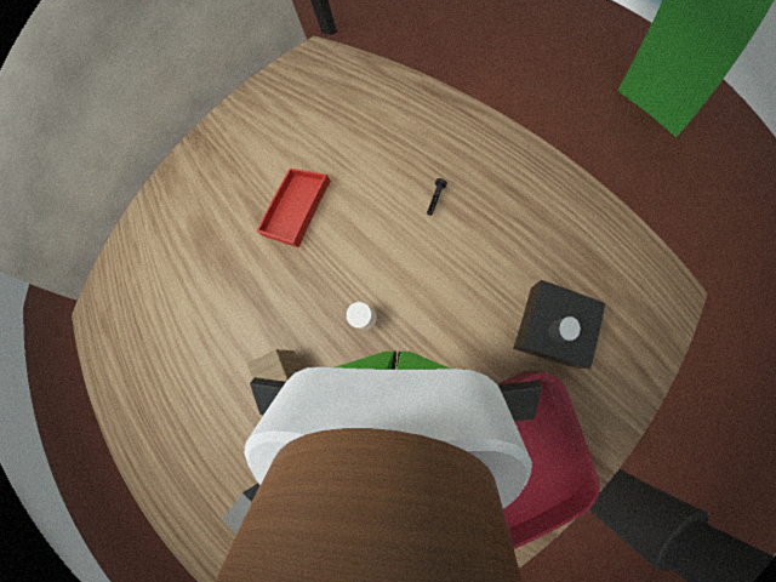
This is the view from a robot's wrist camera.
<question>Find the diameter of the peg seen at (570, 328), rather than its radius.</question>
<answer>1.6 cm</answer>
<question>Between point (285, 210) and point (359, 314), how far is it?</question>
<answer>14.5 cm</answer>
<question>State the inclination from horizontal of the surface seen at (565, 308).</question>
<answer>0 deg</answer>
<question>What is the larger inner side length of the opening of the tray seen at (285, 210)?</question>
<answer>7.4 cm</answer>
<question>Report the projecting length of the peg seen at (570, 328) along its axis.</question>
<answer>2.1 cm</answer>
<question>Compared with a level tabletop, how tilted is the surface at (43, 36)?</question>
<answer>90 deg</answer>
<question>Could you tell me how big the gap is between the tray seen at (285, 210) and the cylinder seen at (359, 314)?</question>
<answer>8.7 cm</answer>
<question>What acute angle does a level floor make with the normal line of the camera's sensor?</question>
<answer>74 deg</answer>
